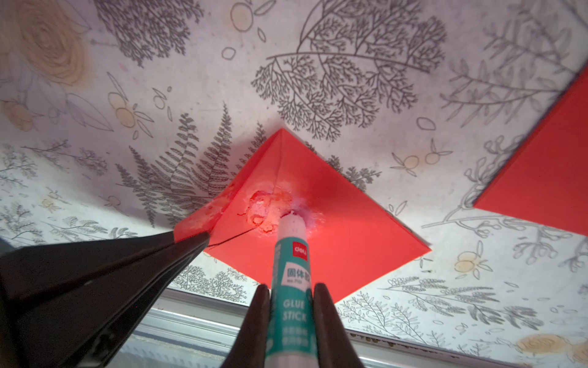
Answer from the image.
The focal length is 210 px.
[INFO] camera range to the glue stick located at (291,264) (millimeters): 91
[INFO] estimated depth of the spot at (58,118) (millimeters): 106
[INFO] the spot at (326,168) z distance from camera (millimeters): 106
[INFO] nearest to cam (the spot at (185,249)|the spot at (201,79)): spot at (201,79)
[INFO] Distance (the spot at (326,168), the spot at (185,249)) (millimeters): 86
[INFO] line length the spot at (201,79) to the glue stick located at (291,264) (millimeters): 85
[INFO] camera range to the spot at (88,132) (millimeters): 109
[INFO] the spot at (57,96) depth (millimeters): 100
